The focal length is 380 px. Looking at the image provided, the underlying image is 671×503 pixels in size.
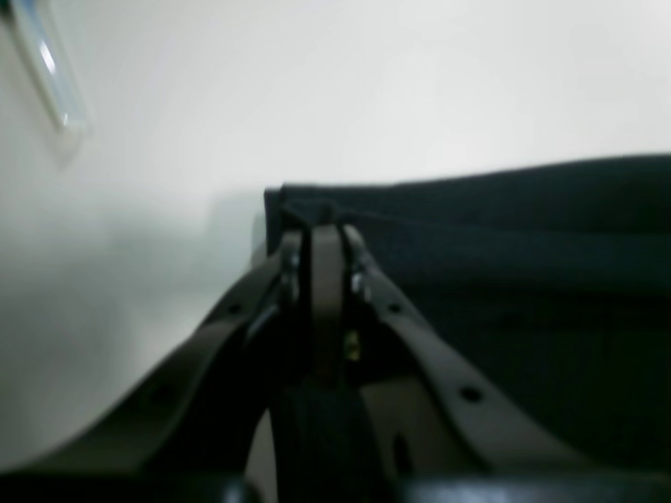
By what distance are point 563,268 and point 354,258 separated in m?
0.138

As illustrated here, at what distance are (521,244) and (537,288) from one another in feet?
0.074

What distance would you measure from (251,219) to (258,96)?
0.070 m

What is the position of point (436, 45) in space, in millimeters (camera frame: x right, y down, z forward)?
(58, -119, 222)

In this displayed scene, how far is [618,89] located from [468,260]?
5.65 inches

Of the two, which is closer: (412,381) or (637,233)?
(412,381)

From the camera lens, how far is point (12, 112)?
20.6cm

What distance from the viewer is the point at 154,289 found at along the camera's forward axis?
0.203 m

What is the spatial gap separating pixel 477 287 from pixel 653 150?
0.448 feet

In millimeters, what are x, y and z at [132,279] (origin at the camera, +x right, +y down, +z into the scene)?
(-111, 16, 202)

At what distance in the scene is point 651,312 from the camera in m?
0.195

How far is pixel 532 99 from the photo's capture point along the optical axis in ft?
0.732

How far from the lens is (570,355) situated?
0.194 metres

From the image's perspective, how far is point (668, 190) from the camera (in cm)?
21.4

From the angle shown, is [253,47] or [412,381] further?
[253,47]

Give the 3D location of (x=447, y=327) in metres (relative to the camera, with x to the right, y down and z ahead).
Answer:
(0.056, 0.039, 0.194)

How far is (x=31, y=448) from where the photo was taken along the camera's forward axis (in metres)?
0.191

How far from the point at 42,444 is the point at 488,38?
0.336m

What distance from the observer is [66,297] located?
0.199m

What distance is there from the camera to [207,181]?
207mm
